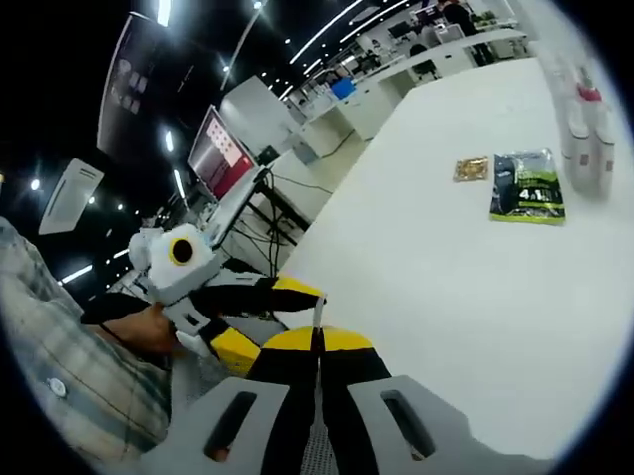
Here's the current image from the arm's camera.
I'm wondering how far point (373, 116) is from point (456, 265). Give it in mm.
approximately 2816 mm
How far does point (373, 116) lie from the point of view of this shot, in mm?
approximately 2420 mm
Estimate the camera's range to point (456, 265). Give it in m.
approximately 0.211 m
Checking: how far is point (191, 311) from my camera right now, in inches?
approximately 6.1 in
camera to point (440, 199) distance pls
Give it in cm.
approximately 29.2 cm
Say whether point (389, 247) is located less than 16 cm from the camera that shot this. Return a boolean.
false
